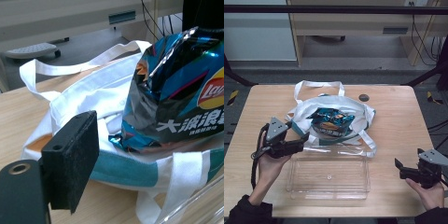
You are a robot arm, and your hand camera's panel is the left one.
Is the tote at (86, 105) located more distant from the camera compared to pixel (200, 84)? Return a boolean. true
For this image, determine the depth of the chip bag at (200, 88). around 0.153 meters
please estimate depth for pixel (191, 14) around 1.327 meters
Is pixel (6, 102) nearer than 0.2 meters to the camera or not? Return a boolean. false
